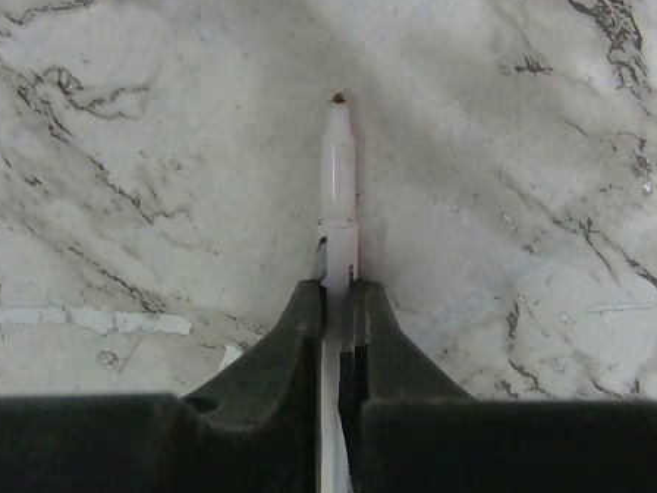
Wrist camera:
Distance of the spot at pixel (431, 50) from camera < 100 mm?
No
Distance of the spot at pixel (261, 157) from camera < 200 mm?
Yes
Distance of the spot at pixel (462, 90) from camera < 180 mm?
Yes
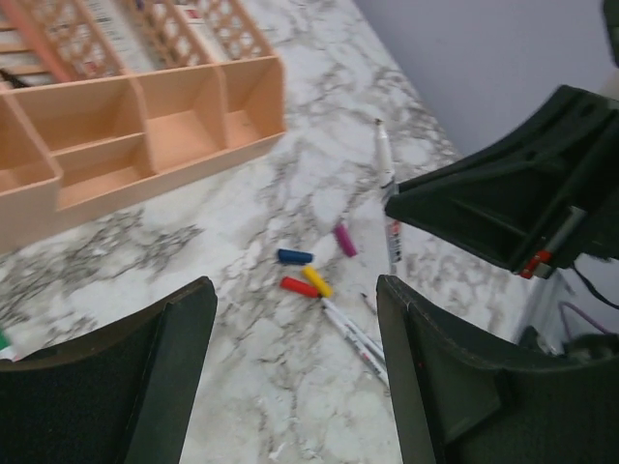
Distance of the spot at pixel (298, 404) from camera < 200 mm?
No
Distance of the spot at pixel (428, 273) from camera < 1000 mm?
Yes
Distance of the spot at pixel (83, 117) from camera < 200 mm?
No
